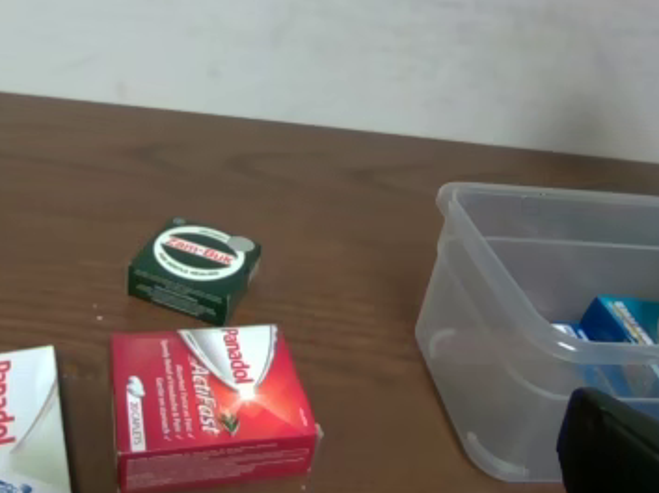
Please check if the green box at pixel (190, 272)'s width goes beyond 40 mm.
1: No 2: Yes
2
Next, the distance between the green box at pixel (190, 272) and the red box at pixel (215, 425).
1: 239 mm 2: 53 mm 3: 25 mm 4: 113 mm
4
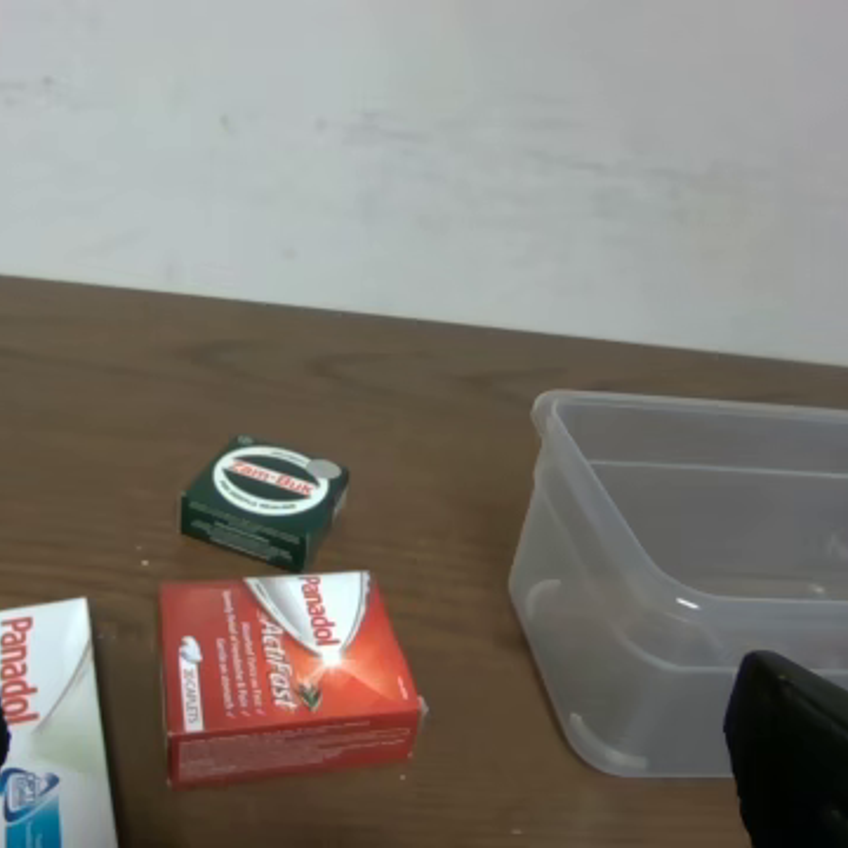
Next, the distance between the white box at pixel (50, 799) and the green box at pixel (260, 502).
1: 105 mm 2: 162 mm 3: 250 mm 4: 386 mm
2
